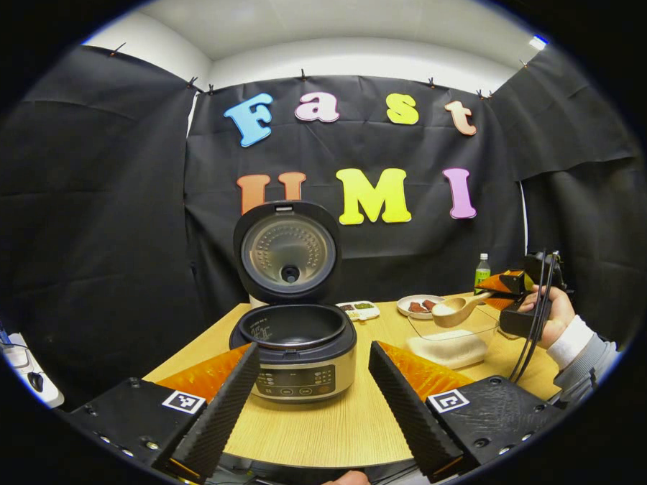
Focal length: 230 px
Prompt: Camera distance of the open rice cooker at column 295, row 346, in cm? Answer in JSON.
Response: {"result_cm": 30.5}

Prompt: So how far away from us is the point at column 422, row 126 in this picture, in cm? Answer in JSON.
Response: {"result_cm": 100.9}

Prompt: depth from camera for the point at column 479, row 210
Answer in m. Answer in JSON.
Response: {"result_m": 0.997}

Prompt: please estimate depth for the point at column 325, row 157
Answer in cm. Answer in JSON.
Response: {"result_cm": 102.9}

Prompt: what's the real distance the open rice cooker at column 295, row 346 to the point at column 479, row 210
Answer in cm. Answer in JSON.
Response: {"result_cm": 116.8}

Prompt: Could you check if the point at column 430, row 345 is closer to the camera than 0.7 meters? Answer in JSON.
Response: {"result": true}

